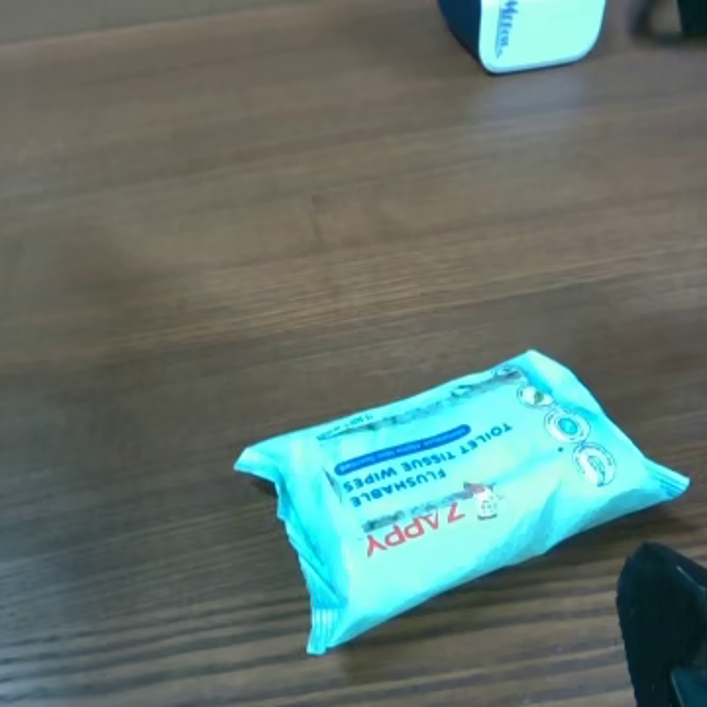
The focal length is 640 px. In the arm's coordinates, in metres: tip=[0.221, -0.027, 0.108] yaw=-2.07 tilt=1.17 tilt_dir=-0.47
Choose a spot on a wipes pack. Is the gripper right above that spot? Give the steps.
Wipes pack: at (440, 484)
Going straight down, the gripper lands: below the picture
Offset right in the picture ≈ 0.042 m
Offset up in the picture ≈ 0.067 m
Picture right, in the arm's axes = (cos(yaw), sin(yaw)) = (cos(-2.07), sin(-2.07)) = (-0.479, -0.878)
Picture up, in the arm's axes = (-sin(yaw), cos(yaw)) = (0.878, -0.479)
Move = offset right × picture right + offset up × picture up = 0.042 × (-0.479, -0.878) + 0.067 × (0.878, -0.479) = (0.039, -0.069) m
Goal = tip + move = (0.221, -0.027) + (0.039, -0.069) = (0.260, -0.096) m
Distance to move = √(0.039² + (-0.069)²) = 0.079 m
Lined up (within 0.02 m)? 0.079 ≥ 0.02, so no
